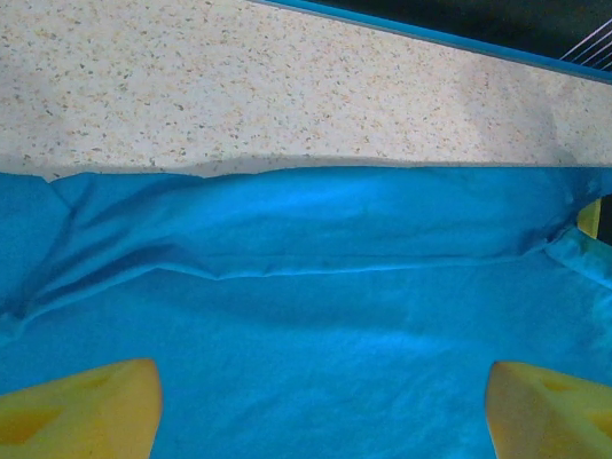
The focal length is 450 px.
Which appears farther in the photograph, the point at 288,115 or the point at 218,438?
the point at 288,115

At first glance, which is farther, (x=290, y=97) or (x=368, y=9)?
(x=368, y=9)

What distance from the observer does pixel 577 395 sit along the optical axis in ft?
0.24

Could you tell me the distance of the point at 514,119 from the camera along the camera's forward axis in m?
0.43

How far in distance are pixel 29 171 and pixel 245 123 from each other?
13.8 centimetres

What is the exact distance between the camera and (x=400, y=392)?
29.7 centimetres

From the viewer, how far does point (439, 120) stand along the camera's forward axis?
390 millimetres

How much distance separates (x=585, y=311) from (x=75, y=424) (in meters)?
0.42

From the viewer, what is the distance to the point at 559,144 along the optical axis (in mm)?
444

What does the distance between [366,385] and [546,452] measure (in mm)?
229

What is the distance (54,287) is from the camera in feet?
0.76

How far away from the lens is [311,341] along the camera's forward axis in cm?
28.3

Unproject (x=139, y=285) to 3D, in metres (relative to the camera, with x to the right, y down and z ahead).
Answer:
(-0.094, 0.032, 0.254)

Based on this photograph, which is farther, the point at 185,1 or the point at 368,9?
the point at 368,9

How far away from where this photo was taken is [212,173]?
297mm

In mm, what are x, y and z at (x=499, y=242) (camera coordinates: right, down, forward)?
(162, 11, 369)

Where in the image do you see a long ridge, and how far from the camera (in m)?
(327, 268), 0.301 m

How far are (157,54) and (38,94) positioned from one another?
0.08m
